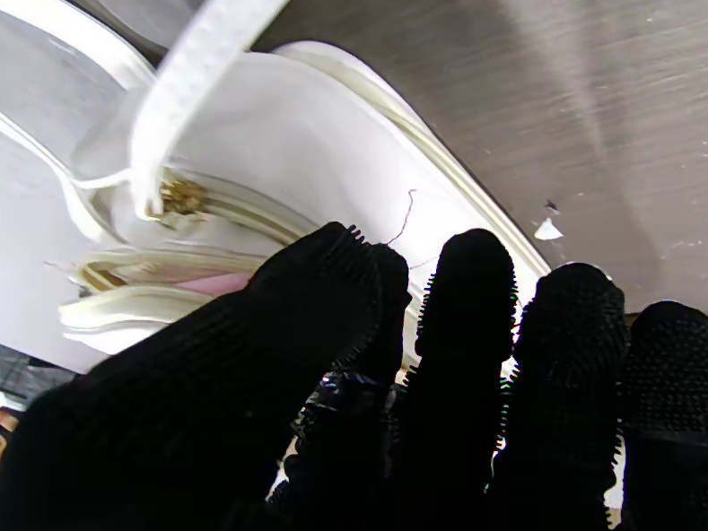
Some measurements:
Q: How far is the point at column 377, row 155 to the point at column 526, row 223? Use centimetres. Number only.
A: 8.9
Q: Measure the straight-line distance from the point at column 363, row 323 to the point at column 694, row 442. Use centimetres. Number only.
A: 6.6
Q: How far away does the point at column 352, row 248 sit from the point where this was shot? Use centimetres. Number only.
A: 9.0
Q: I need the actual distance from the point at column 626, row 86 to the point at column 383, row 32, not the on-screen one. Use centimetres. Number only.
A: 8.7
Q: Estimate how far from the lens the point at column 694, row 442 is. Use centimetres. Number only.
A: 8.4
Q: I'd like the distance from the camera to the point at column 383, row 32. Use centimetres. Number only.
A: 17.6
